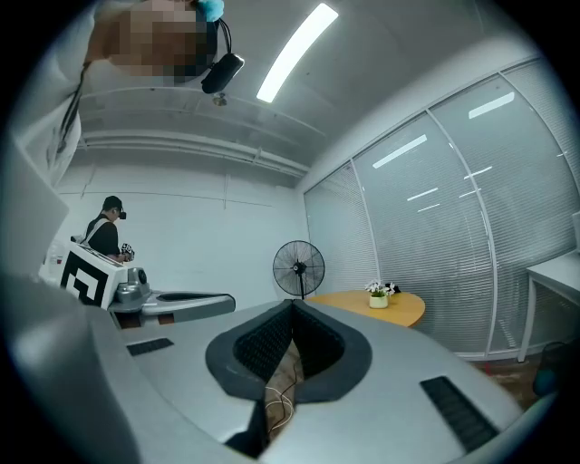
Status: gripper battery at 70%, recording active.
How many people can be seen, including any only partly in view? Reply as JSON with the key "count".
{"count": 2}
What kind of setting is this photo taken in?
It is an indoor room with white walls and glass partitions with blinds.
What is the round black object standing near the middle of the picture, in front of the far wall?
It is a large fan on a stand.
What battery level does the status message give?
70%
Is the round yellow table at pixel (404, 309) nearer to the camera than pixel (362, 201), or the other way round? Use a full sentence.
Of pixel (362, 201) and the round yellow table at pixel (404, 309), the camera is closer to the round yellow table at pixel (404, 309).
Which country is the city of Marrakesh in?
Morocco
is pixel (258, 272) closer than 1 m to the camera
No
